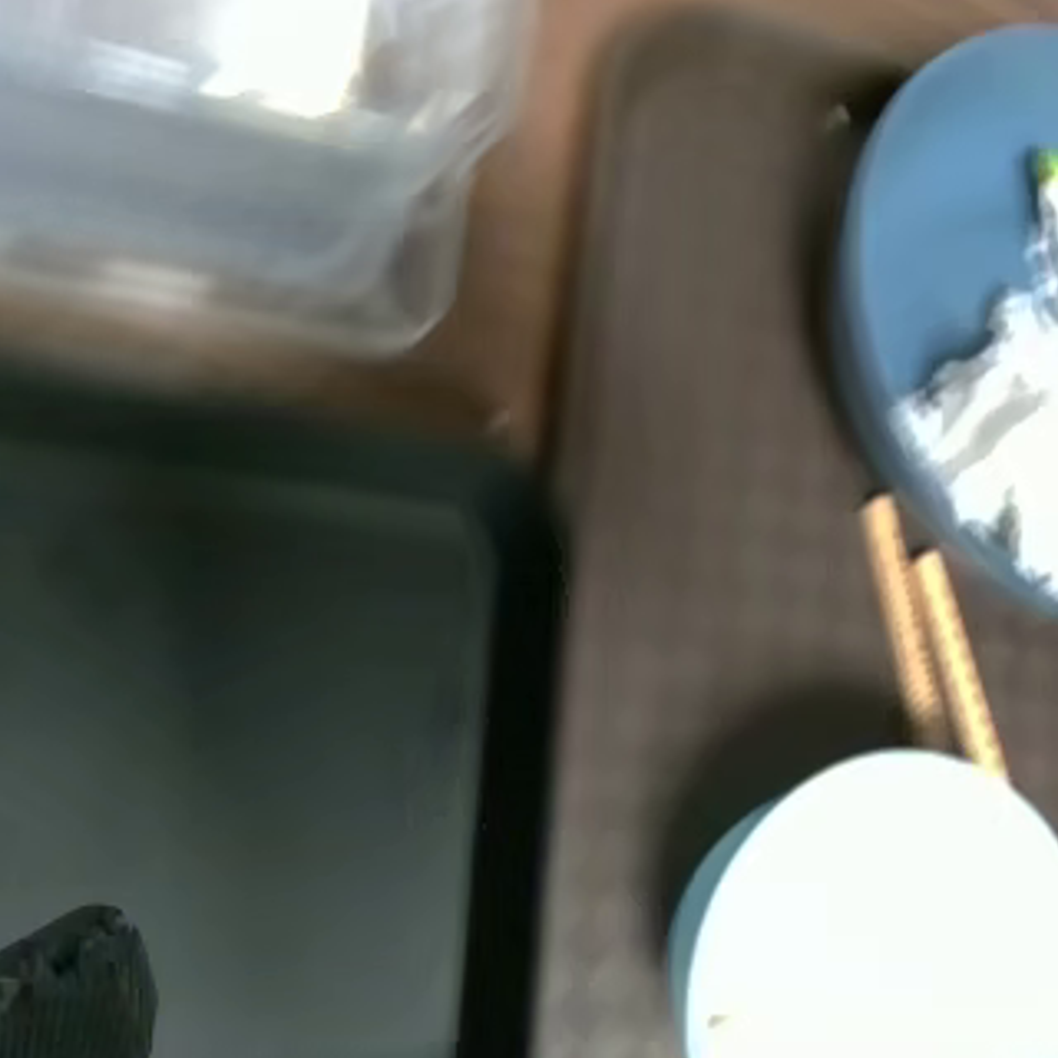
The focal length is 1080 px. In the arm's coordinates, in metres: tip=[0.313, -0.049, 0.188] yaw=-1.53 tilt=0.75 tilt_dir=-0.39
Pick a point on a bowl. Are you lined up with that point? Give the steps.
Bowl: pixel (1036, 87)
Where the gripper would land if lowered straight down: (333, 861)
Error right in the image ≈ 0.213 m
Error up in the image ≈ 0.257 m
Image right, in the arm's axes = (cos(yaw), sin(yaw)) = (cos(-1.53), sin(-1.53)) = (0.041, -0.999)
Image up, in the arm's axes = (-sin(yaw), cos(yaw)) = (0.999, 0.041)
Move = error right × image right + error up × image up = 0.213 × (0.041, -0.999) + 0.257 × (0.999, 0.041) = (0.265, -0.202) m
New position = tip + move = (0.313, -0.049) + (0.265, -0.202) = (0.578, -0.251) m
Distance to move = √(0.265² + (-0.202)²) = 0.333 m
Lined up (within 0.02 m)? 0.333 ≥ 0.02, so no
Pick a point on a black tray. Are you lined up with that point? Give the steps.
Black tray: pixel (31, 646)
Where the gripper would land if lowered straight down: (333, 861)
Error right in the image ≈ -0.074 m
Error up in the image ≈ 0.051 m
Image right, in the arm's axes = (cos(yaw), sin(yaw)) = (cos(-1.53), sin(-1.53)) = (0.041, -0.999)
Image up, in the arm's axes = (-sin(yaw), cos(yaw)) = (0.999, 0.041)
Move = error right × image right + error up × image up = -0.074 × (0.041, -0.999) + 0.051 × (0.999, 0.041) = (0.048, 0.076) m
New position = tip + move = (0.313, -0.049) + (0.048, 0.076) = (0.361, 0.027) m
Distance to move = √(0.048² + 0.076²) = 0.090 m
Lined up (within 0.02 m)? 0.090 ≥ 0.02, so no
